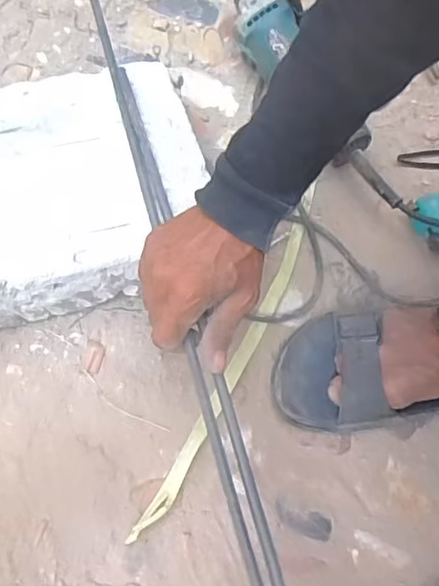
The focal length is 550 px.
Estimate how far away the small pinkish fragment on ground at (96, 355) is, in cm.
51.6
